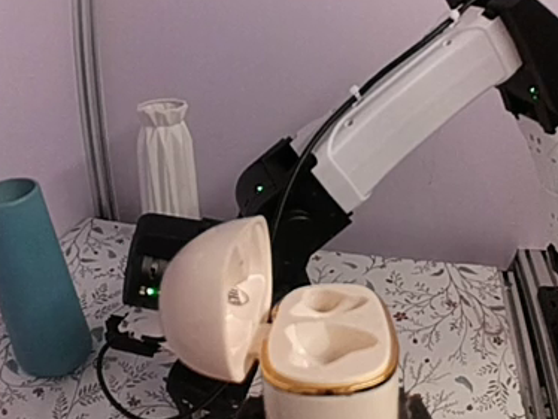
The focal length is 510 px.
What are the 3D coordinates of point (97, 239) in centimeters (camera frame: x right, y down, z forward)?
(-30.5, 5.3, 82.3)

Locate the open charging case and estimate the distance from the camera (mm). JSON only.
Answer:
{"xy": [328, 385], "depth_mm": 69}

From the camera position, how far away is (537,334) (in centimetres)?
57.2

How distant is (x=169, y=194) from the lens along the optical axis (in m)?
0.680

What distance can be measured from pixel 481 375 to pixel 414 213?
1.030ft

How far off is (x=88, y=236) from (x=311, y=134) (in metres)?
0.581

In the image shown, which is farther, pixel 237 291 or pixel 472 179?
pixel 472 179

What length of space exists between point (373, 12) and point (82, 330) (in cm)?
56.0

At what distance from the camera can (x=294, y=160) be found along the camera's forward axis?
1.215 ft

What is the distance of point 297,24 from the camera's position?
0.703 metres

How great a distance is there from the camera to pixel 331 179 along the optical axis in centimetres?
35.8

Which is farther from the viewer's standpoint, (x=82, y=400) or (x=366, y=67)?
(x=366, y=67)

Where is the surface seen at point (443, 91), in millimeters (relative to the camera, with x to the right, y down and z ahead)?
(118, -84, 346)

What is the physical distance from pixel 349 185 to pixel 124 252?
1.721 ft

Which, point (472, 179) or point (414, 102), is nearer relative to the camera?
point (414, 102)

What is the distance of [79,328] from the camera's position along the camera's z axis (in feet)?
1.770

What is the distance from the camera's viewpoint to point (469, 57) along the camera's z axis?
0.337 m

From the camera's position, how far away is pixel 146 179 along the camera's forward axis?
26.62 inches
